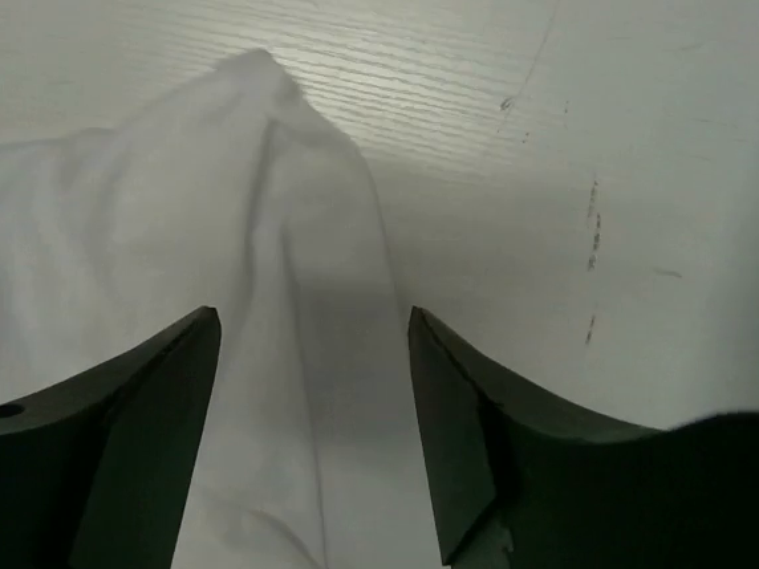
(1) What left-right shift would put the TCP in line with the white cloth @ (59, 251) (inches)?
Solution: 4.8 to the left
